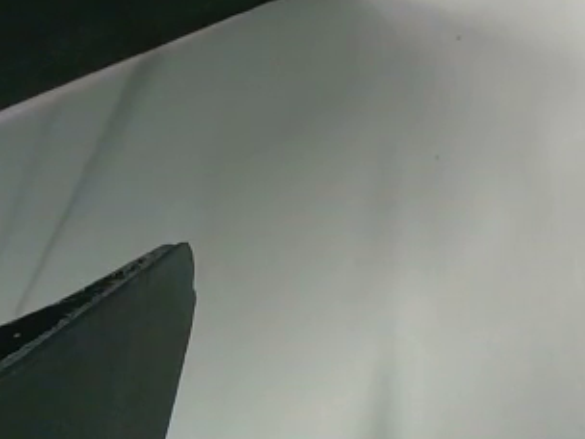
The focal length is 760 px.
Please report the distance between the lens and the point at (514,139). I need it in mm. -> Roughly 423 mm.
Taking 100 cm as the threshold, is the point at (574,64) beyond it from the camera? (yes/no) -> No.
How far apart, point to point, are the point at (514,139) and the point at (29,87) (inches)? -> Roughly 19.2 in.
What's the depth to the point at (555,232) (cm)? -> Roughly 36.6 cm.
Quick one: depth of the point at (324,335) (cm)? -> Roughly 39.8 cm.
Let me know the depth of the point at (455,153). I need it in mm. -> Roughly 441 mm.
